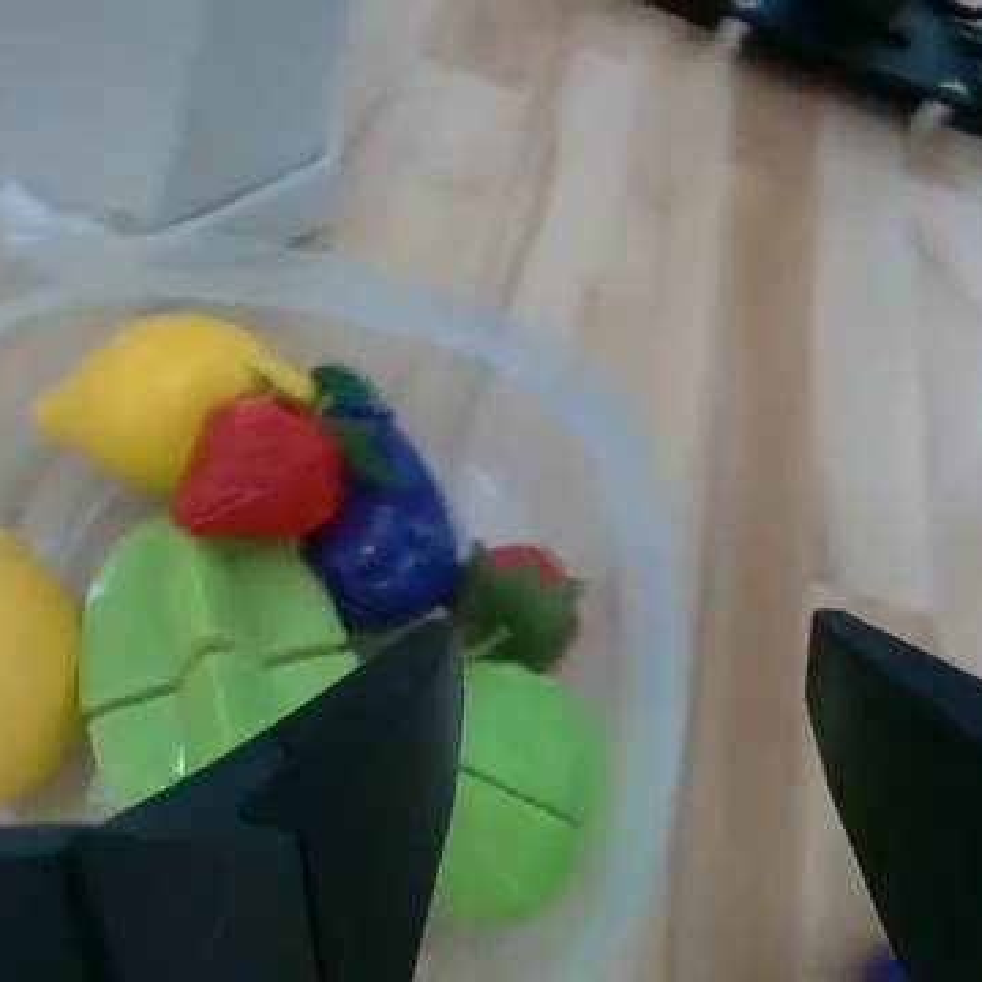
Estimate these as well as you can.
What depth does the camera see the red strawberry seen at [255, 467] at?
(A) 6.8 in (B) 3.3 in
(A) 6.8 in

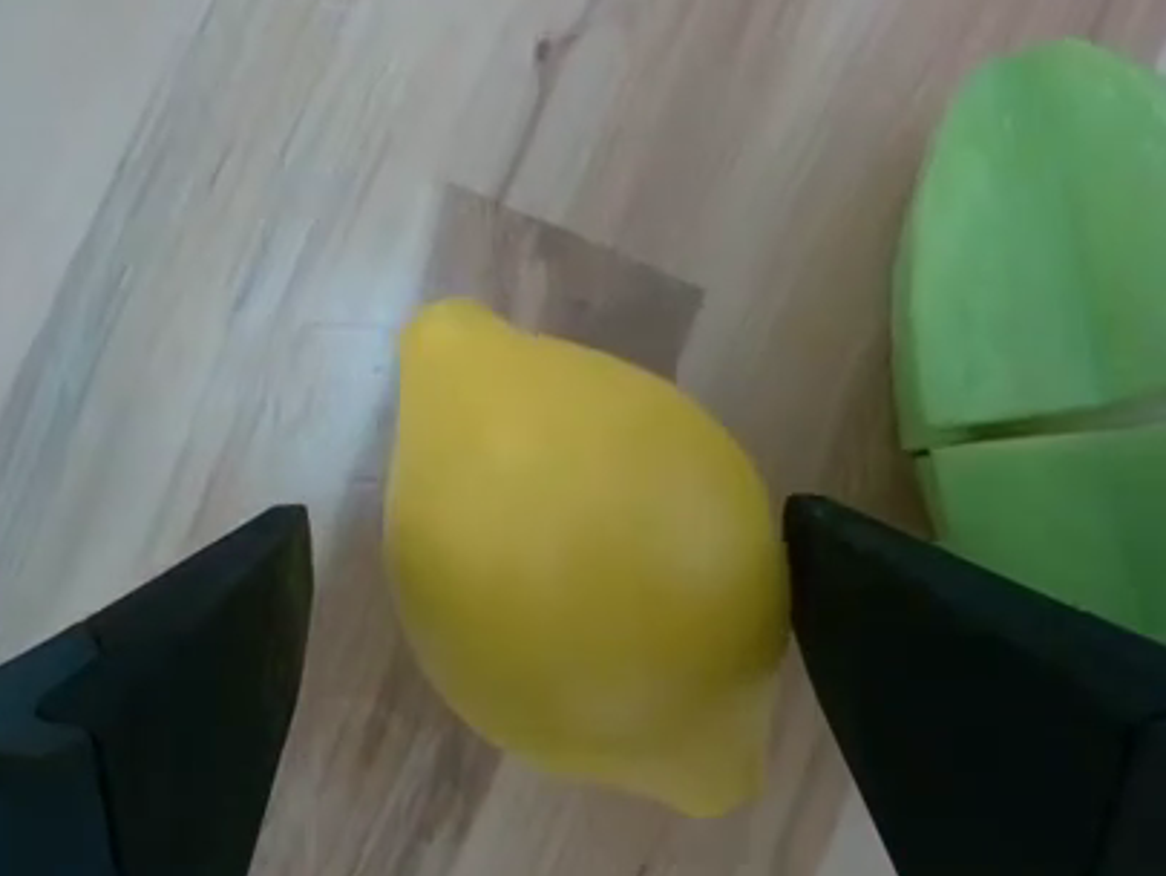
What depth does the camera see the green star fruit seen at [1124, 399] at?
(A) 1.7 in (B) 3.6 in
(B) 3.6 in

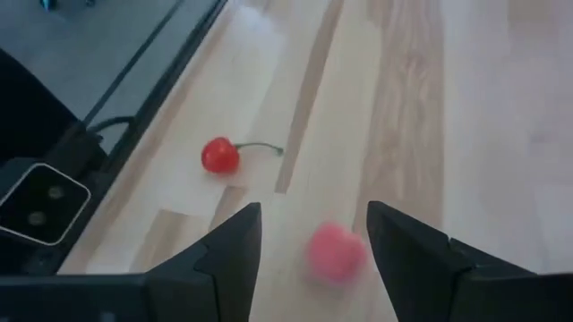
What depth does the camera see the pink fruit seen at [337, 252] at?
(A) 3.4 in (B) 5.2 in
(B) 5.2 in

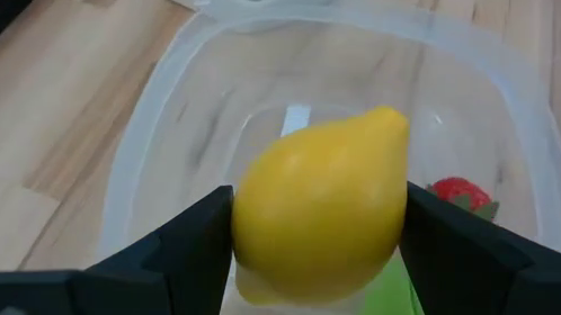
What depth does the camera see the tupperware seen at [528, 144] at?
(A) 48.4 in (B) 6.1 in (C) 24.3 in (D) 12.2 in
(B) 6.1 in

